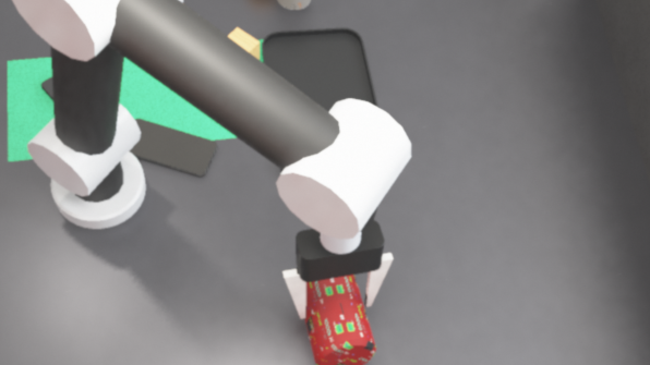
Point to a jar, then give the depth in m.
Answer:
(338, 325), 1.102 m

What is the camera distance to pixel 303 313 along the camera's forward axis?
3.706 feet

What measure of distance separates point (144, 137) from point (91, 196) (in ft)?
0.525

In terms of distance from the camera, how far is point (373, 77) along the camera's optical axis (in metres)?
1.482

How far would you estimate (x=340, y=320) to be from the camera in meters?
1.106

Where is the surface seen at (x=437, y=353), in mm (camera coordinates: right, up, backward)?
(173, -263, -1226)

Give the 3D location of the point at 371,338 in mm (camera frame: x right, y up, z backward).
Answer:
(64, -217, -1112)

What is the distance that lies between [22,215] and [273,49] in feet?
1.724

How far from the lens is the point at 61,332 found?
1193 mm

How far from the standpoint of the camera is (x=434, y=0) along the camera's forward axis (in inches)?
62.65

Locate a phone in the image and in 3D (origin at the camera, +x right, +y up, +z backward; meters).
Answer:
(173,148), at (-0.253, 0.056, -1.359)

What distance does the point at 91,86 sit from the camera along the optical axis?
96.2cm

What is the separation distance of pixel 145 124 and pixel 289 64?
0.283 m

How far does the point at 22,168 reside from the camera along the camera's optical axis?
1.326 meters

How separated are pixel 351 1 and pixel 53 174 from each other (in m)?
0.678

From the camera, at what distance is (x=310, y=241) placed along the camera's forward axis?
3.335ft
